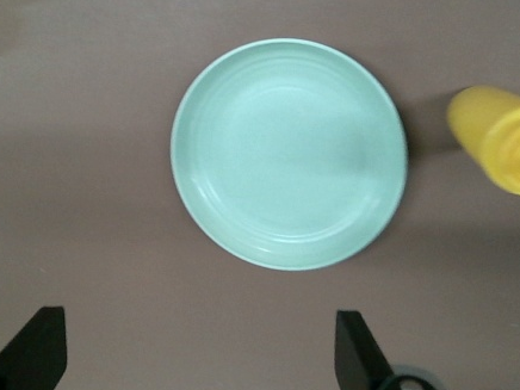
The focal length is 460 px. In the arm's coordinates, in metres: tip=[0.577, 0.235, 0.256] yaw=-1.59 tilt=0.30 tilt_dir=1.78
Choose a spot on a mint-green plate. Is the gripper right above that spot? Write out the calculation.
Mint-green plate: pixel (289, 155)
Going straight down, the gripper lands at: (304, 168)
Gap right in the image: about -0.013 m
Gap up in the image: about 0.011 m
Image right, in the arm's axes = (cos(yaw), sin(yaw)) = (cos(-1.59), sin(-1.59)) = (-0.019, -1.000)
Image up, in the arm's axes = (-sin(yaw), cos(yaw)) = (1.000, -0.019)
Move = gap right * image right + gap up * image up = -0.013 * (-0.019, -1.000) + 0.011 * (1.000, -0.019) = (0.011, 0.013) m
Target = tip + move = (0.577, 0.235) + (0.011, 0.013) = (0.588, 0.248) m
Distance to move = sqrt(0.011^2 + 0.013^2) = 0.017 m
Lined up (within 0.02 m)? 0.017 < 0.02, so yes
